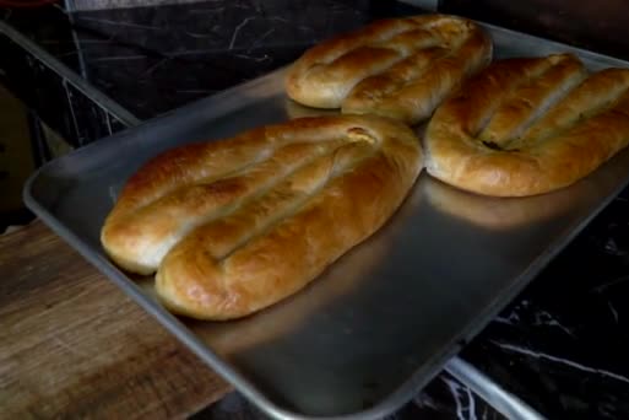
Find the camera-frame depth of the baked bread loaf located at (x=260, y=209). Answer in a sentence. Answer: Measured from the camera, the baked bread loaf located at (x=260, y=209) is 770 millimeters away.
